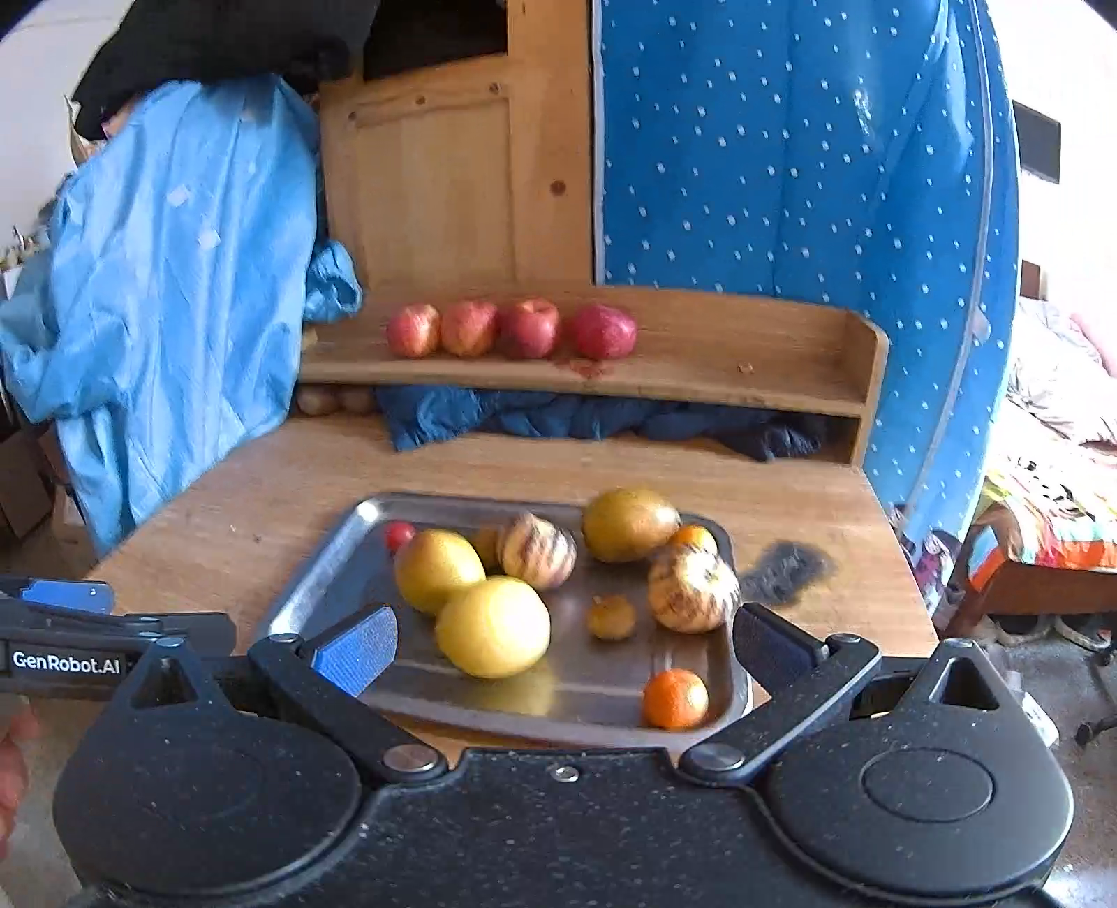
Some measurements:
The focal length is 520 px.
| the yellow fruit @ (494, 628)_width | 2.5 in |
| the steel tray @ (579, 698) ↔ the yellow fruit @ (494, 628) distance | 2.5 in |
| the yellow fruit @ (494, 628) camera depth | 10.5 in |
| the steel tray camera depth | 10.9 in |
